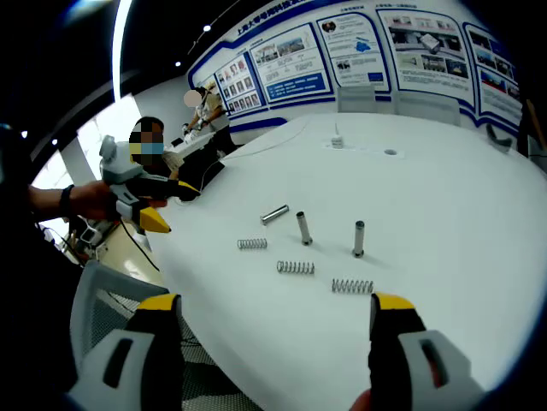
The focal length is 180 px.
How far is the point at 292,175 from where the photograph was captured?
0.465m

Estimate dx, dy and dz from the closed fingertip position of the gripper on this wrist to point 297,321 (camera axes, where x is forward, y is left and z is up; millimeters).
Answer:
(58, -20, -67)

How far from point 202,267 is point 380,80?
2.274m

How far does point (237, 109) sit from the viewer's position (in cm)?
312.0

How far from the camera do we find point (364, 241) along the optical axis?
0.795 ft

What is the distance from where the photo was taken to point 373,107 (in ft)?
4.750

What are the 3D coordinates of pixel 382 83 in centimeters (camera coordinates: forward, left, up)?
(135.4, -117.2, 142.5)

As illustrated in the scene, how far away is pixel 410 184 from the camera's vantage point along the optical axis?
11.81 inches

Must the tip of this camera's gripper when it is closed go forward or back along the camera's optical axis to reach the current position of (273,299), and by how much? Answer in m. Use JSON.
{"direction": "forward", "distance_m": 0.091}

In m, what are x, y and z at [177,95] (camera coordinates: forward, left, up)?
(3.382, 2.553, 2.993)

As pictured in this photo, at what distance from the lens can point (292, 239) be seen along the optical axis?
0.291 meters

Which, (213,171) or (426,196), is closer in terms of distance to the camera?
(426,196)

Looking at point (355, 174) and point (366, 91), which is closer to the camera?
point (355, 174)

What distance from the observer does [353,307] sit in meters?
0.175

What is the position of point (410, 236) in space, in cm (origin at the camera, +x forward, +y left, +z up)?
(21.6, -20.3, -3.7)

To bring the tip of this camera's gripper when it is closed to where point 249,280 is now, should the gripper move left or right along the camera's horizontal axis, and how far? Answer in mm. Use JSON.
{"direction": "left", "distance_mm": 43}

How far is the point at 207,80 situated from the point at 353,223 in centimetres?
436.8

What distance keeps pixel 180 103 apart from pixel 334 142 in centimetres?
476.9

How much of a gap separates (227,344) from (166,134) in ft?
15.573

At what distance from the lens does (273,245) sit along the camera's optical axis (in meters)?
0.293

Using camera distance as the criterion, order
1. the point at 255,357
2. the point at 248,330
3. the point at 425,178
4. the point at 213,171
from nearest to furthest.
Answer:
1. the point at 255,357
2. the point at 248,330
3. the point at 425,178
4. the point at 213,171

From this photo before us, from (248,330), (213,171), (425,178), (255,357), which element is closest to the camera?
(255,357)

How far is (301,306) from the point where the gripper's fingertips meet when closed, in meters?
0.094

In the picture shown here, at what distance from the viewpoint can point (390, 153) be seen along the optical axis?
16.43 inches

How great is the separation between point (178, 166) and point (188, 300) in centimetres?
82.4

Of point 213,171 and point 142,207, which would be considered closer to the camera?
point 142,207

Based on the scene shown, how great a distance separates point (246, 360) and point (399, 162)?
511mm
